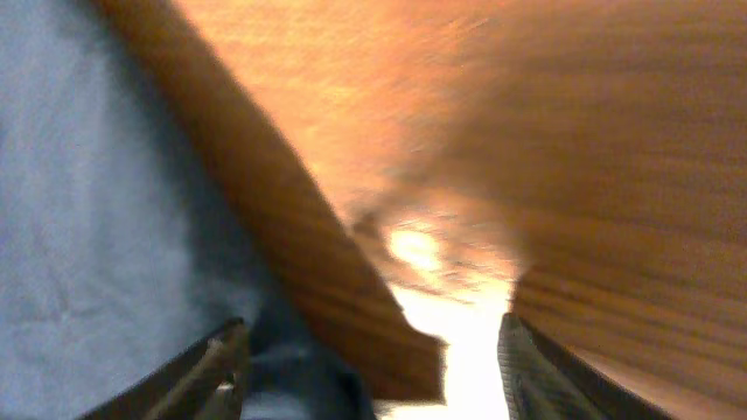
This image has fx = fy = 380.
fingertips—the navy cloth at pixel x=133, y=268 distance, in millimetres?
110
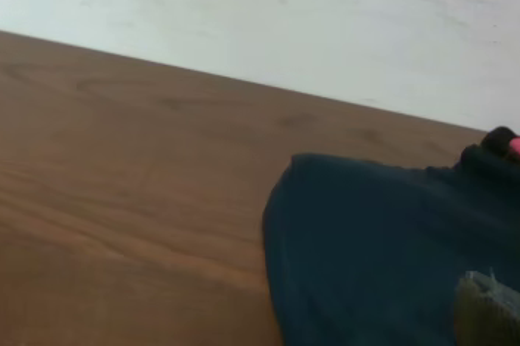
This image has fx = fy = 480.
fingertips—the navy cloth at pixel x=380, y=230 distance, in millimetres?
311
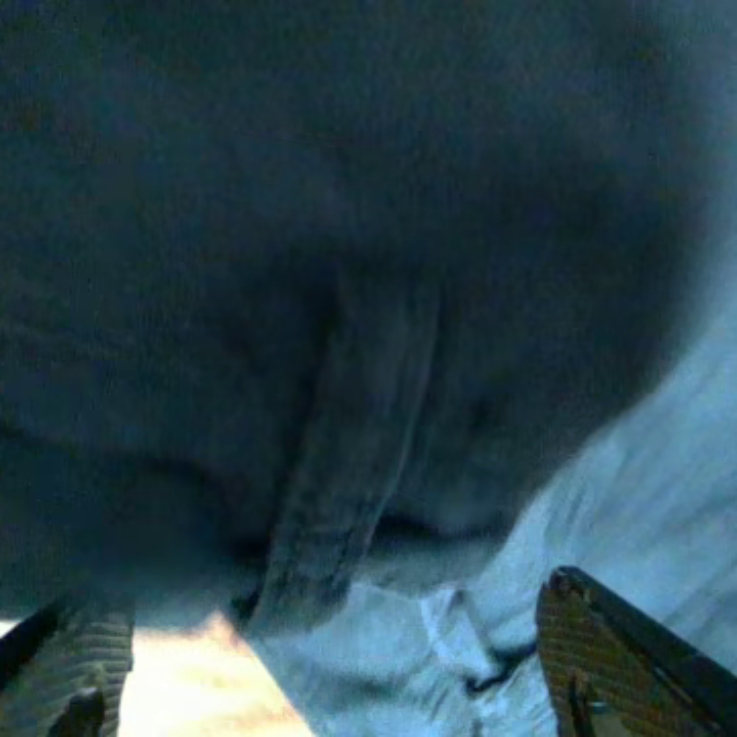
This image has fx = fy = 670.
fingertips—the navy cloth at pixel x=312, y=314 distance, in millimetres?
55
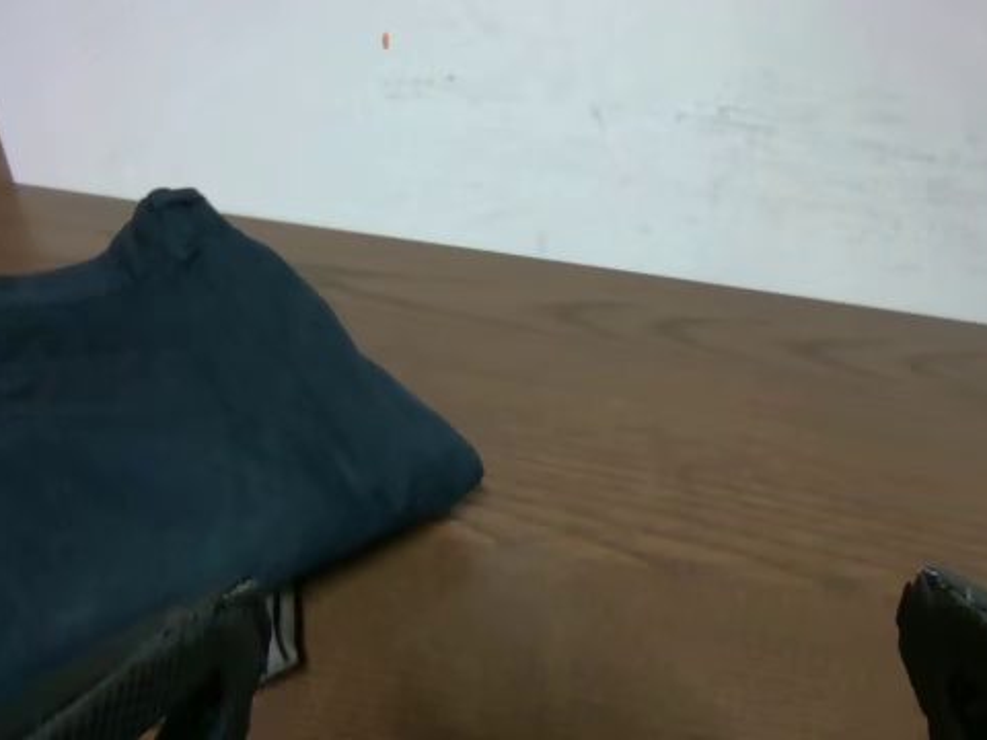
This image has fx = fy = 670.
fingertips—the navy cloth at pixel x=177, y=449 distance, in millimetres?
236
